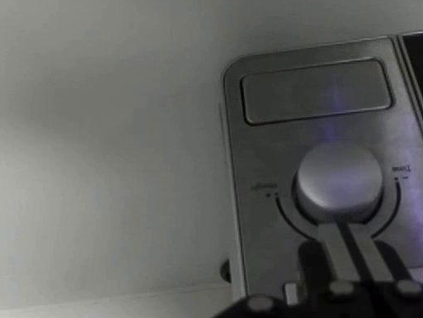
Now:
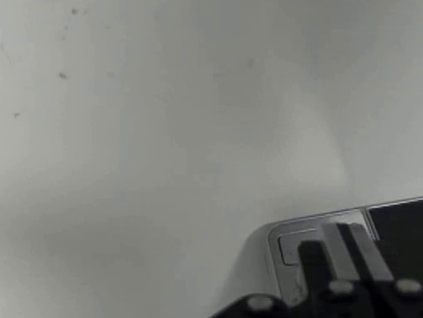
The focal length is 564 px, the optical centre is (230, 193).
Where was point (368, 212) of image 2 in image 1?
[401, 40]
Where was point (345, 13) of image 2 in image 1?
out of view
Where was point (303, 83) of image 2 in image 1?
out of view
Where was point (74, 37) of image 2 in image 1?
out of view
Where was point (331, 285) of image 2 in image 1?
on the gripper
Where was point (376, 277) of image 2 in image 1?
on the gripper
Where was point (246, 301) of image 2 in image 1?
on the gripper
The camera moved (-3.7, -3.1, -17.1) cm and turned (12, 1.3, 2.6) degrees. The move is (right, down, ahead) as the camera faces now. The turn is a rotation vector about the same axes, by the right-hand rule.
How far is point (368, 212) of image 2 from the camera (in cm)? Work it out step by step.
In image 1: (401, 40)
Lens distortion: small
Corrected for the turn = (401, 40) rotated by (-12, -1.3, -2.6) degrees = (377, 155)
Disparity in y = 155 - 212 = -57 px
Pixels from centre = 155 - 193 = -38 px
Depth = (focal length * move down - pixels from centre * move ahead) / disparity = (564 * (-3.1) - (-38) * (-17.1)) / (-57) = (-1748.4 - 649.8) / (-57) = -2398.2 / (-57) = 42.1 cm
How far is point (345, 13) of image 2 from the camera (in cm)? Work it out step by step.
In image 1: out of view, so can't triangulate
Depth: about 31.5 cm
